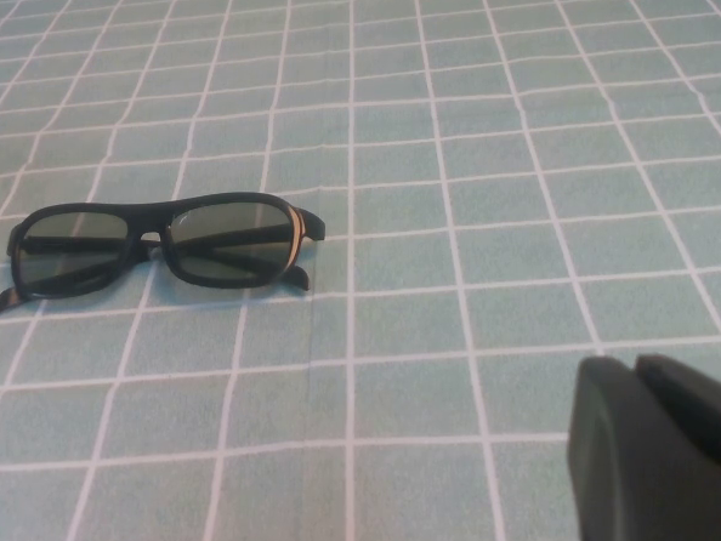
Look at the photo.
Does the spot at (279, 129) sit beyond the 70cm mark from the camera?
nope
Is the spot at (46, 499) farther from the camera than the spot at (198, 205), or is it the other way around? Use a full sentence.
Of the pair the spot at (46, 499) and the spot at (198, 205), the one farther out is the spot at (198, 205).
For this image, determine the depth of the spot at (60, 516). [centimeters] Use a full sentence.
The estimated depth of the spot at (60, 516) from the camera is 25.4cm.
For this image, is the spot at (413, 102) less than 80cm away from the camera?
yep
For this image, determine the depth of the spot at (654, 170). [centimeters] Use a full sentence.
The camera sees the spot at (654, 170) at a depth of 37.2cm.
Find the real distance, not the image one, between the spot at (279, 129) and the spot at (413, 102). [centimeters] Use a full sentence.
A string stretched from the spot at (279, 129) to the spot at (413, 102) would measure 8.2cm.
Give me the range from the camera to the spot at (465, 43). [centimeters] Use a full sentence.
Judging by eye, the spot at (465, 43) is 49.3cm from the camera.
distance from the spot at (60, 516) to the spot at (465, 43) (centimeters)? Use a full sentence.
The actual distance between the spot at (60, 516) and the spot at (465, 43) is close to 38.0cm.
